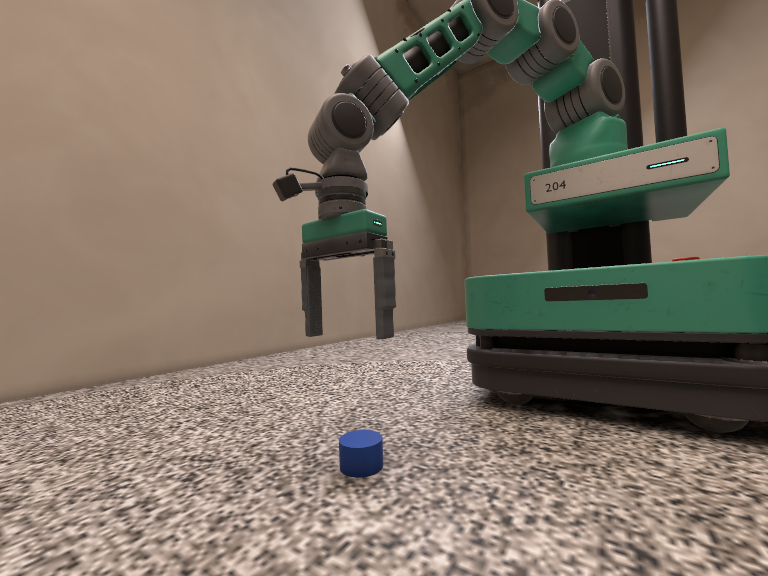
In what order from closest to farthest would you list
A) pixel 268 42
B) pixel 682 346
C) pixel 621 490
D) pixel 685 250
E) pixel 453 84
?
pixel 621 490
pixel 682 346
pixel 268 42
pixel 685 250
pixel 453 84

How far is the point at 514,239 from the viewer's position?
323.1 cm

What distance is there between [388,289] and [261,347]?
115.6 cm

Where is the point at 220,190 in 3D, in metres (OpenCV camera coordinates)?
(-0.635, -0.379, 1.279)

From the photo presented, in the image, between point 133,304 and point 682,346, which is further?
point 133,304

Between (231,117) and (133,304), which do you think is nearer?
(133,304)

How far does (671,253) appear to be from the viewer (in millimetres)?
2573

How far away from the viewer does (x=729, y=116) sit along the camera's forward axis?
2.405 m

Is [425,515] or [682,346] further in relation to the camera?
[682,346]

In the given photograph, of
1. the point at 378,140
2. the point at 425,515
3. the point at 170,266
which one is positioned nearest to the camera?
the point at 425,515

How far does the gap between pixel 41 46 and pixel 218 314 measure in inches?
34.70

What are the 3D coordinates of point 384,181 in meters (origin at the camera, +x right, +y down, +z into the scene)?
(0.003, -0.730, 2.257)

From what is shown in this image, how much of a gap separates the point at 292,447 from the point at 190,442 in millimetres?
172

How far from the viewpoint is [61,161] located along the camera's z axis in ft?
2.967

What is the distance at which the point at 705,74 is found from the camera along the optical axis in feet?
8.137

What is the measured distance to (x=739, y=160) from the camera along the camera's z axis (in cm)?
237.3

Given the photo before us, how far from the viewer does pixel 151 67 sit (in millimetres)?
1102

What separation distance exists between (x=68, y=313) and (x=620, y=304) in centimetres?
128.9

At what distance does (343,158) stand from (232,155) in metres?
1.141

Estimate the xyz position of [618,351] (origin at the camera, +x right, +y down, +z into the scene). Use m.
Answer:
(0.388, 0.105, 0.545)

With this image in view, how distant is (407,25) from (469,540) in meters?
3.348

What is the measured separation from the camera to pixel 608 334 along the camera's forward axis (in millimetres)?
519

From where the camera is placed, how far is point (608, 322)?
51.8cm
